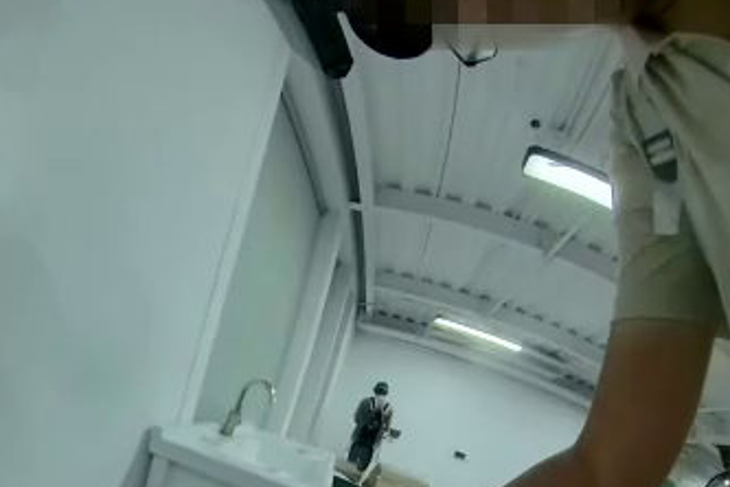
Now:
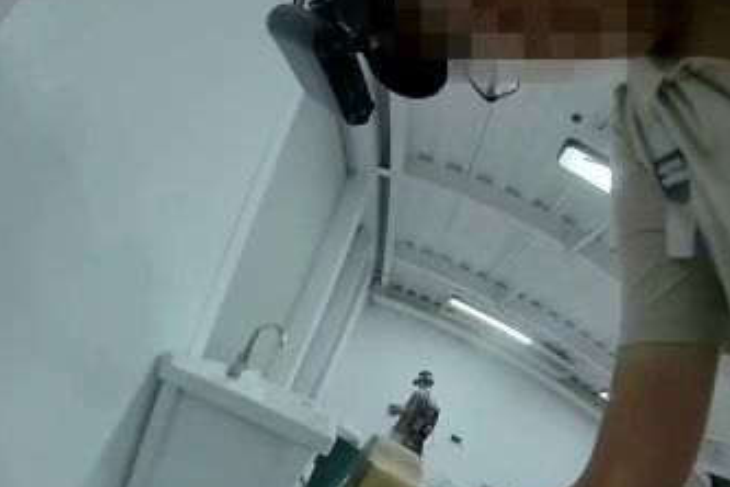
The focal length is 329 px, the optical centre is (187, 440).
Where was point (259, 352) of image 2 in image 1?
[250, 407]
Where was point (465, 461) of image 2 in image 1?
[471, 475]
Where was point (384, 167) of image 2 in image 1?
[355, 202]
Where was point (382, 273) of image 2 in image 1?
[366, 302]
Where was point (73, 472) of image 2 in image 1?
out of view
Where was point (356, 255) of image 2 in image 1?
[337, 290]
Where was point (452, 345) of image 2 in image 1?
[443, 362]
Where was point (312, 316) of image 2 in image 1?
[301, 357]
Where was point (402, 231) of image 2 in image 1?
[380, 259]
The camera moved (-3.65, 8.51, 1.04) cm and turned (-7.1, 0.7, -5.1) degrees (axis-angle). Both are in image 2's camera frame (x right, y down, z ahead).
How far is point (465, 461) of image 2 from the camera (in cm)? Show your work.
Match in image 1: (471, 475)
Lens distortion: too large to triangulate
Depth by eye ≈ 413.5 cm
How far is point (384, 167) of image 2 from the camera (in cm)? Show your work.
Match in image 1: (355, 202)
Lens distortion: too large to triangulate
Depth by eye ≈ 195.1 cm
